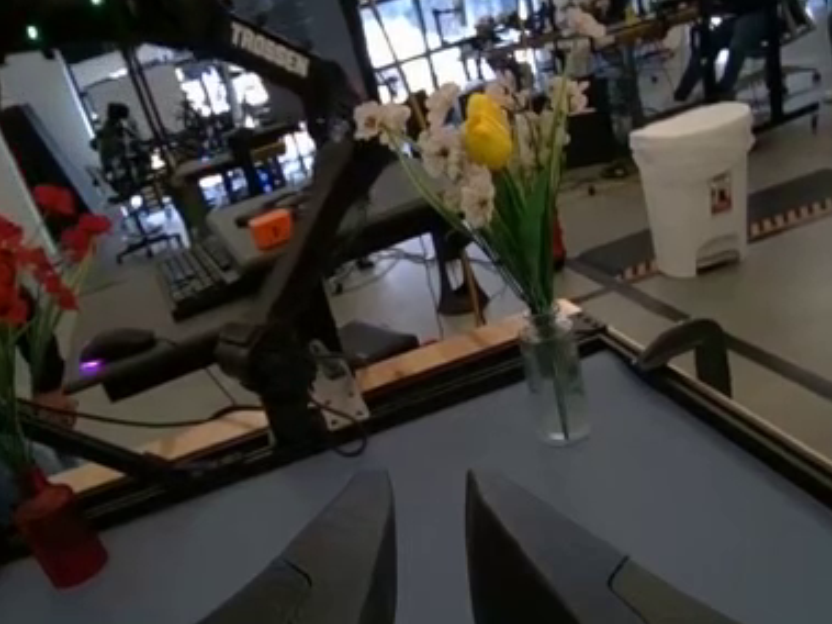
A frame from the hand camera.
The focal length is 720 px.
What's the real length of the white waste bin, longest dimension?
62.7 cm.

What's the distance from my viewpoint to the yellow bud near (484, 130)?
51.6 cm.

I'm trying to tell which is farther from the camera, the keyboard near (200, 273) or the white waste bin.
The white waste bin.

